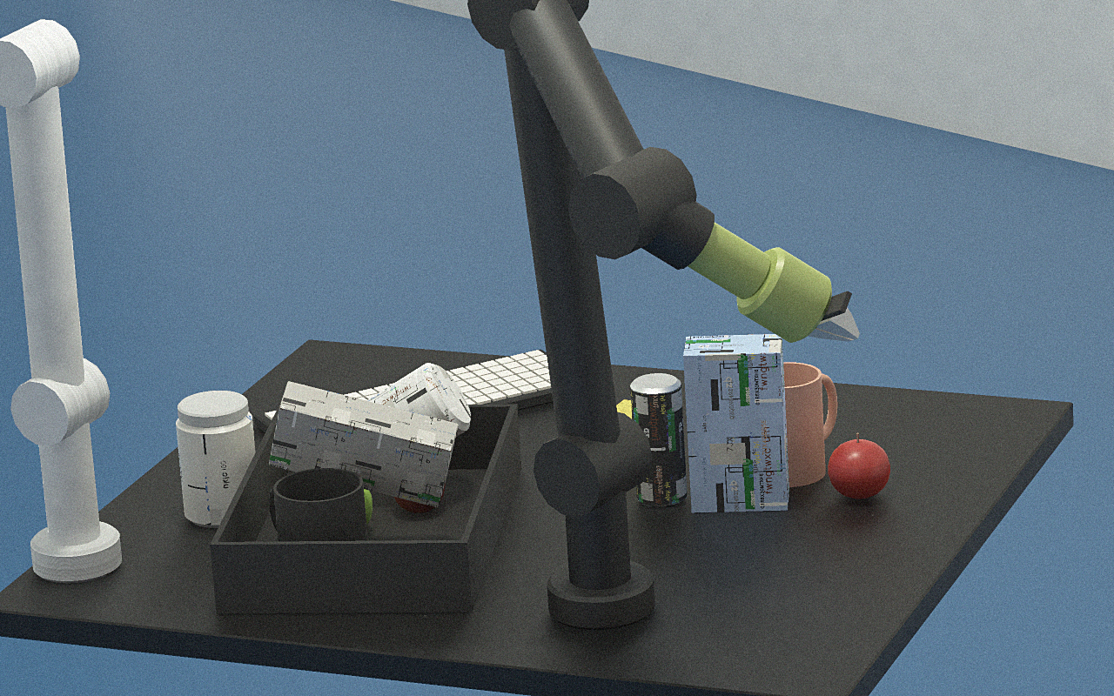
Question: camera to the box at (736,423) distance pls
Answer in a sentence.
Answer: I'd estimate 4.71 m.

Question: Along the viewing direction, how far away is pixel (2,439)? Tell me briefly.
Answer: 6.98 m or so.

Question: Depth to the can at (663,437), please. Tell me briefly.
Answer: Roughly 4.73 m from the viewpoint.

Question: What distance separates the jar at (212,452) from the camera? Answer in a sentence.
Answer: The camera is 4.75 m from the jar at (212,452).

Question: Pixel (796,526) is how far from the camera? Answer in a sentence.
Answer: The depth is 4.69 m.

